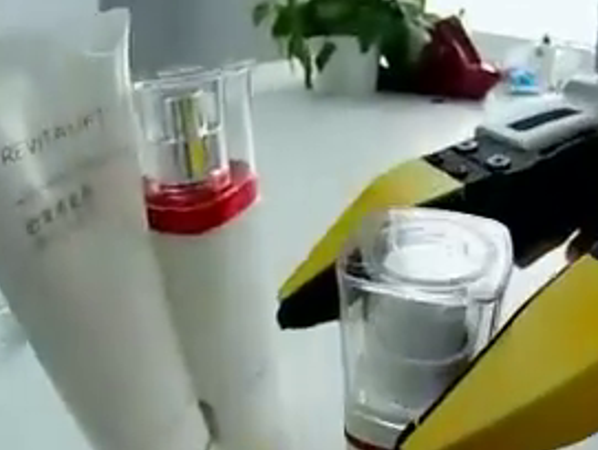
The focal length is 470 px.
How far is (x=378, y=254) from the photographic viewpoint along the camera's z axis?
7.4 cm

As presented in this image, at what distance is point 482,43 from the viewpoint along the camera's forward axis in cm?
205.4

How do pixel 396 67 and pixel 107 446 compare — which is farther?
pixel 396 67

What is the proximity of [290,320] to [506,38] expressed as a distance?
2321mm

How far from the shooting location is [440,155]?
0.110m

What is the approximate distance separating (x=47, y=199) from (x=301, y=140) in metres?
0.572

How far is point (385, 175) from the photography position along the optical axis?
4.34 inches

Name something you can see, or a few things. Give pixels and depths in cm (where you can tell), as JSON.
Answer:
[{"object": "white tube", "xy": [73, 241], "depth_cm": 10.8}, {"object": "pump bottle", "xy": [199, 164], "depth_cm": 14.4}, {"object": "potted plant", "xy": [347, 7], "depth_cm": 85.2}, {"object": "clear cap", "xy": [424, 309]}]

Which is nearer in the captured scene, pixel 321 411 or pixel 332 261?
pixel 332 261

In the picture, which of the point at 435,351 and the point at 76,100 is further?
the point at 76,100

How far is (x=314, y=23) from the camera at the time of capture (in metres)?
0.892

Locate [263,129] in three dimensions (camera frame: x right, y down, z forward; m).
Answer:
(-0.058, -0.149, 0.719)

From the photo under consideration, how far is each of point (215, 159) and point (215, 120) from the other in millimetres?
13

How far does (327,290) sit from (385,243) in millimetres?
21

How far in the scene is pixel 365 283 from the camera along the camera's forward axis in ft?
0.230

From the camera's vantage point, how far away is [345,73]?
36.85 inches

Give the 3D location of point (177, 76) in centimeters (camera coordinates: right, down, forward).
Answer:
(-3.8, -4.5, 13.3)

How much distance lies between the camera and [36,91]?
94mm
